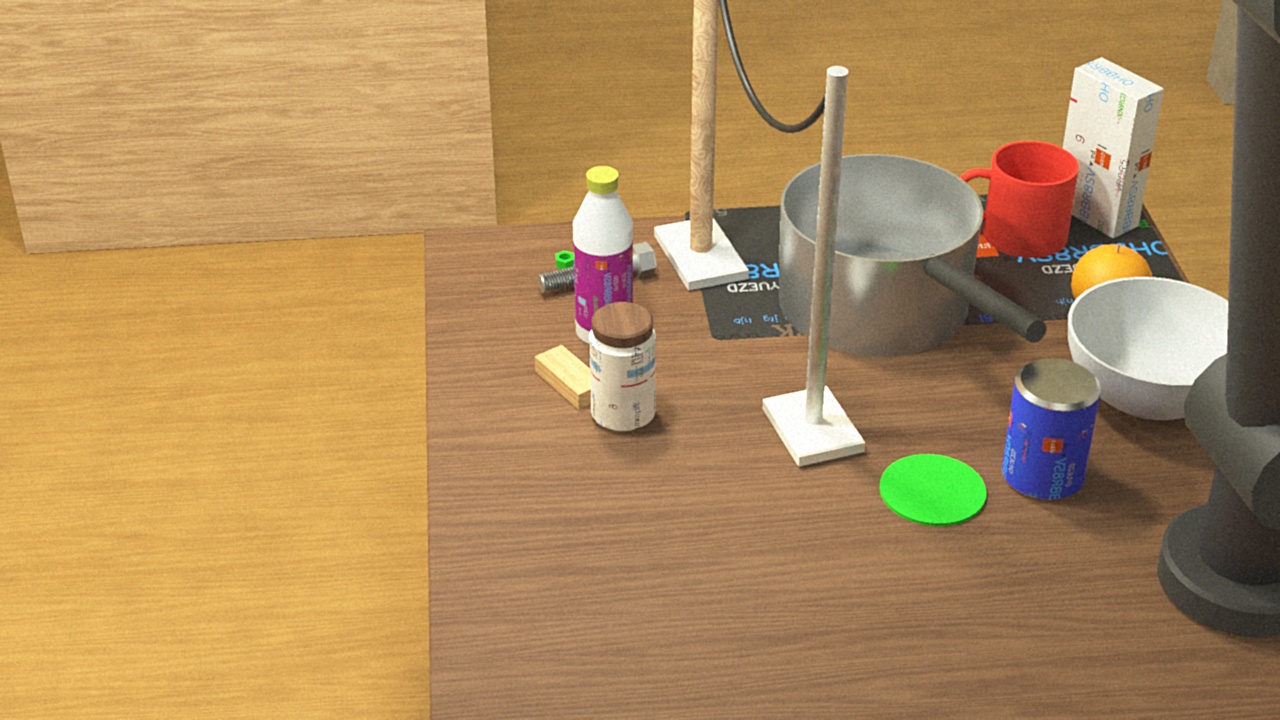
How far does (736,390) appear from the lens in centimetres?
183.1

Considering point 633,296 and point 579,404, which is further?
point 633,296

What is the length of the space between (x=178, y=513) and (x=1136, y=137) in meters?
1.42

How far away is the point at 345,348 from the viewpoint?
2.97 meters

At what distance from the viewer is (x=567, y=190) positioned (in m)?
3.34

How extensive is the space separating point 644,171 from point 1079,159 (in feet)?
4.72

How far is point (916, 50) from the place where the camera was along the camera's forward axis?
3.76 meters

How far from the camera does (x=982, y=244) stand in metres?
2.03

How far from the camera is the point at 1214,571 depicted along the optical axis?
5.172 ft

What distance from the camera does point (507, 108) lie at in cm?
357.8

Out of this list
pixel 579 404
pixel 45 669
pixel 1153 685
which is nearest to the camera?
pixel 1153 685

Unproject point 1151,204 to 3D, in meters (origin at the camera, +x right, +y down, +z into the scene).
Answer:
(0.892, -0.271, 3.306)

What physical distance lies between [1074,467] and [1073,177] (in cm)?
41.5

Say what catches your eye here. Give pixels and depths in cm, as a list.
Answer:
- coaster [932,490]: 170.6 cm
- bottle [601,249]: 181.9 cm

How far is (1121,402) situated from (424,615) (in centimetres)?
108.2

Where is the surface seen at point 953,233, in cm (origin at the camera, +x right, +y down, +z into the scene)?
(32.4, -13.1, 195.6)

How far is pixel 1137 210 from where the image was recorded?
80.53 inches

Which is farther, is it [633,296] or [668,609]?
[633,296]
